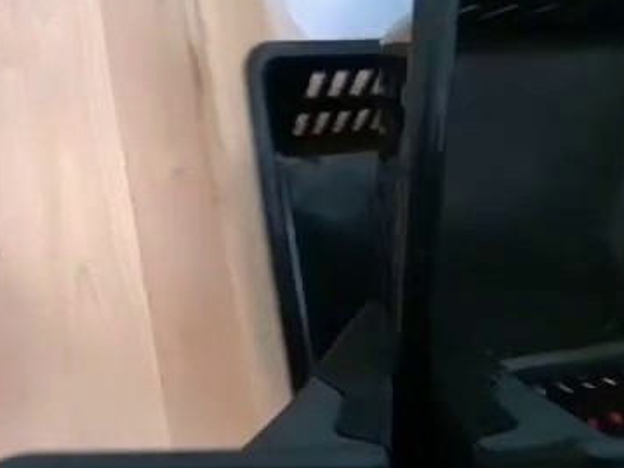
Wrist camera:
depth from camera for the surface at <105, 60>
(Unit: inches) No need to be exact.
14 in
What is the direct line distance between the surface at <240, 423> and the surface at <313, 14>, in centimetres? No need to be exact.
27 cm
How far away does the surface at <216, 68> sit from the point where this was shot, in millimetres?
361 mm
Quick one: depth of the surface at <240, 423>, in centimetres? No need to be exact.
33 cm
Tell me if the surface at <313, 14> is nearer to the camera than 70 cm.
Yep
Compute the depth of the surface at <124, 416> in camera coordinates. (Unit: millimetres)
316 mm
